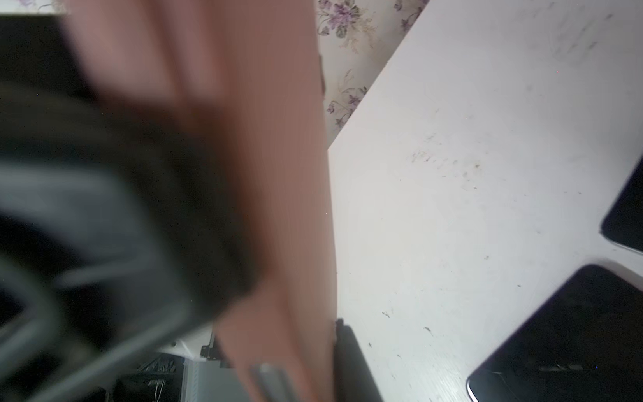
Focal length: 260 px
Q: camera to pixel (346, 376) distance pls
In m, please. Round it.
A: 0.07 meters
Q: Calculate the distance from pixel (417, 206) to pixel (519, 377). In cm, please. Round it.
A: 19 centimeters
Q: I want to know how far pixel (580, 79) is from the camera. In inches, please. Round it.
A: 10 inches
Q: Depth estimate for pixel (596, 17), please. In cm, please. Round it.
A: 26 centimeters
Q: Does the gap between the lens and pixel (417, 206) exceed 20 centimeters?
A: yes
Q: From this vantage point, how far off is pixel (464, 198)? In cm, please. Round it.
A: 31 centimeters
